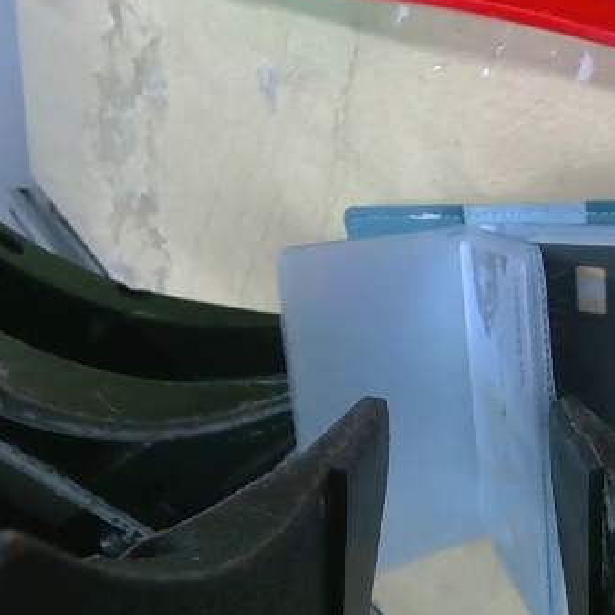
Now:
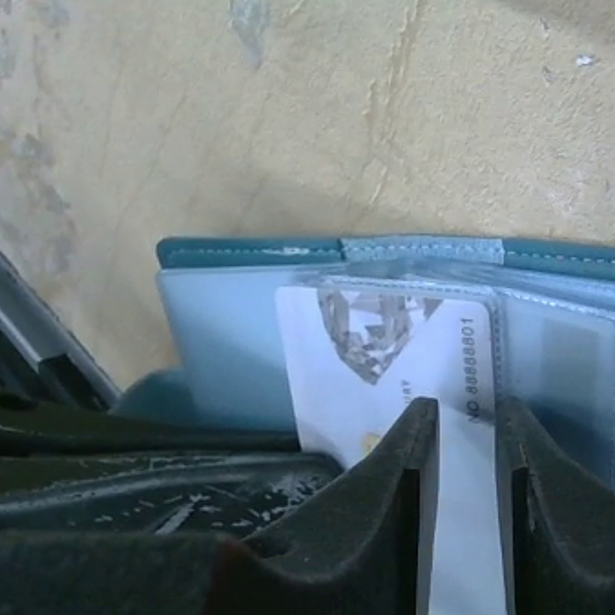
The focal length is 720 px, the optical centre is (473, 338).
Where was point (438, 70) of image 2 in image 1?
[367, 90]
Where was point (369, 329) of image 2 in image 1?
moved
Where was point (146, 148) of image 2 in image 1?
[212, 184]
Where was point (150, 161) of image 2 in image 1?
[214, 193]
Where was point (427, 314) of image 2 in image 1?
moved
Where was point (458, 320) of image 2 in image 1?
moved
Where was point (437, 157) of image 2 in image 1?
[371, 148]
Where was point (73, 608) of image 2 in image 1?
on the gripper
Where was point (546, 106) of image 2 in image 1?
[422, 100]
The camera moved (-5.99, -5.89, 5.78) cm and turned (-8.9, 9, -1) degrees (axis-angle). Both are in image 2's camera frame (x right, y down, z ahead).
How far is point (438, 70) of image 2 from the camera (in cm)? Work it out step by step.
In image 1: (367, 90)
Lens distortion: small
Corrected for the turn = (367, 90) rotated by (8.9, -9, 1) degrees = (241, -59)
Shift in x = 241 − 438 = -197 px
Pixels from centre = 241 − 473 = -232 px
Depth = (focal length × move right − pixels from centre × move ahead) / shift = (720 × (-5.99) − (-232) × 5.78) / (-197) = (-4312.8 − (-1340.96)) / (-197) = -2971.84 / (-197) = 15.1 cm
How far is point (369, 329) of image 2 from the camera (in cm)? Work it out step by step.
In image 1: it moved, so can't triangulate
Estimated depth ≈ 15.9 cm
